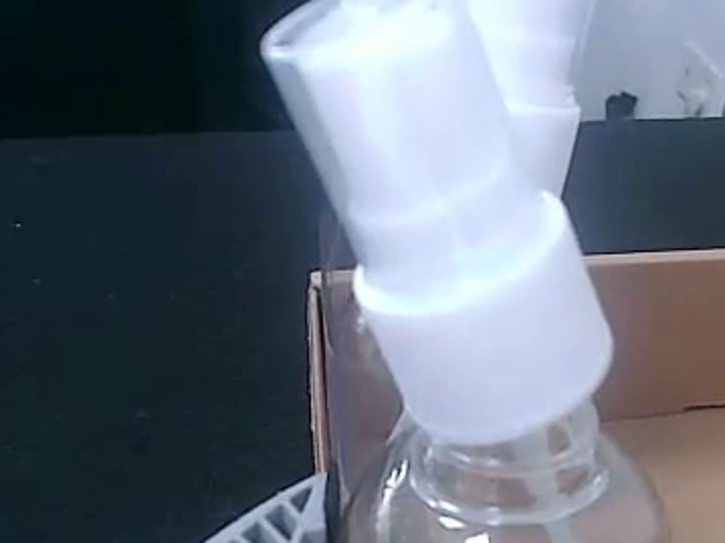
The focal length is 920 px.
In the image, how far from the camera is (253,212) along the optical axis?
0.39 meters

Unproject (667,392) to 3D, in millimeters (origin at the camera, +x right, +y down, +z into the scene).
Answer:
(88, 35, 258)

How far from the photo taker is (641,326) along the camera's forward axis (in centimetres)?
24.2

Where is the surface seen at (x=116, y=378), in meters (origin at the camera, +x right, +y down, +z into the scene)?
(-0.077, 0.034, 0.294)

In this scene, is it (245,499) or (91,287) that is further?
(91,287)

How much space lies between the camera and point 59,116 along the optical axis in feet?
2.03

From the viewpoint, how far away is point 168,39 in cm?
60.0

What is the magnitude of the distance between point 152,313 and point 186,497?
0.09 m

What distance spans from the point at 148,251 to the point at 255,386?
94 mm

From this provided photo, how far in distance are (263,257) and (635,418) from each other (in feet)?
0.52

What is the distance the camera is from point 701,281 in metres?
0.23

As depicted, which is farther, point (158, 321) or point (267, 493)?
point (158, 321)

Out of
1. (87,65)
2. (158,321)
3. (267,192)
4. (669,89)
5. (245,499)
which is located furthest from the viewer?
(669,89)

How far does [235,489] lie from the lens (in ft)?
0.83

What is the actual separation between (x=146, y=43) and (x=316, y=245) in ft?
0.95

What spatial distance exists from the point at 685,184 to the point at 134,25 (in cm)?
35.5

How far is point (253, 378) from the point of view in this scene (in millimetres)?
294

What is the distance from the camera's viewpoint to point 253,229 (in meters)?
0.38

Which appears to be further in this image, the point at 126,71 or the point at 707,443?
the point at 126,71

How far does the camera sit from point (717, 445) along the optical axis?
0.26 metres

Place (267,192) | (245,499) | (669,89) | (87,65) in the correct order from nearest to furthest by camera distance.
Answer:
1. (245,499)
2. (267,192)
3. (87,65)
4. (669,89)

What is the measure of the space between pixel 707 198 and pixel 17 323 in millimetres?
289

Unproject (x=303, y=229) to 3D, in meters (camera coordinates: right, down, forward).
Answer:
(-0.024, -0.017, 0.376)
